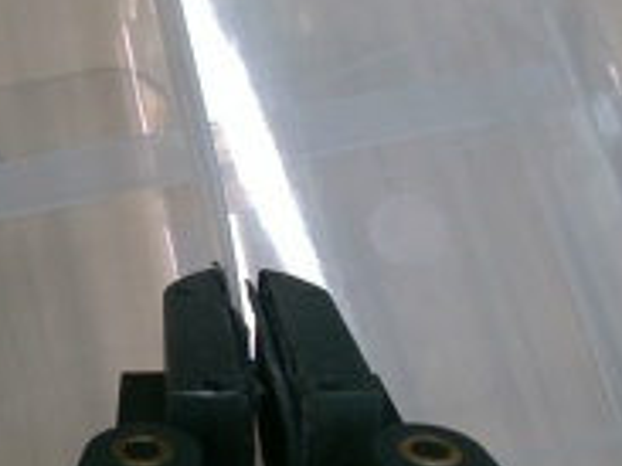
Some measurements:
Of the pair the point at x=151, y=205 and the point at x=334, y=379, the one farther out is the point at x=151, y=205.
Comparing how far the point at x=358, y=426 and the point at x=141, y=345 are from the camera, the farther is the point at x=141, y=345.
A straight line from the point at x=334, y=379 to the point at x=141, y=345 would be 22 centimeters long.
